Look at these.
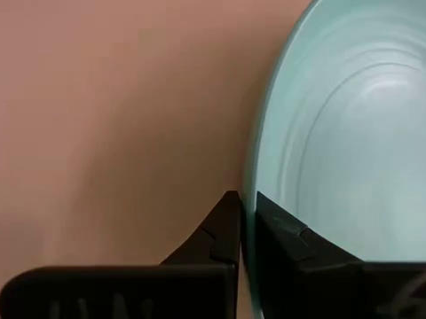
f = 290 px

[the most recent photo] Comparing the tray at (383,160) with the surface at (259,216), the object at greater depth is the tray at (383,160).
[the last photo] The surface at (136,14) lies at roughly 13cm from the camera.
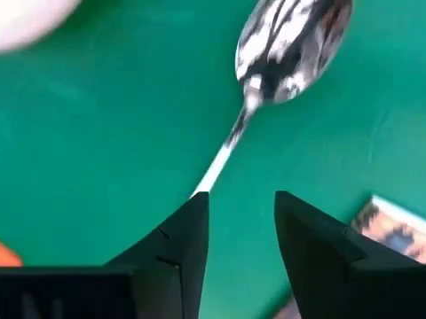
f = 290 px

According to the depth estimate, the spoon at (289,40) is 11cm from the camera.
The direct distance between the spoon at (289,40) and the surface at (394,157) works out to 7cm.
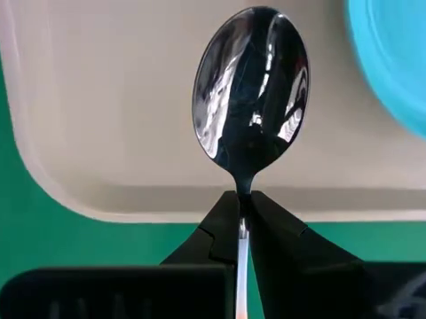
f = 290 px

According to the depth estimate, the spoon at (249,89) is 10cm from the camera.
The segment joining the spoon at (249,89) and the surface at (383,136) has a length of 19cm.
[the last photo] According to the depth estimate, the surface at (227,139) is 10cm from the camera.
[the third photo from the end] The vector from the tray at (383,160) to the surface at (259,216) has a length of 9cm.
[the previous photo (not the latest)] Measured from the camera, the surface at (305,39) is 11cm away.
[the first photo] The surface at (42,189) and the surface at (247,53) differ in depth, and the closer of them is the surface at (42,189).
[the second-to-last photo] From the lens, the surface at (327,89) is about 12cm away.
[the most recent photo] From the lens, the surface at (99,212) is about 22cm away.
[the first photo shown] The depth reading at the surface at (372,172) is 14cm.
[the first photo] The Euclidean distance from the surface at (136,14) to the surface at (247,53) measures 6cm.
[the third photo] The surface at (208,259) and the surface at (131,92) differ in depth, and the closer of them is the surface at (208,259).
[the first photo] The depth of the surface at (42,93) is 11cm.
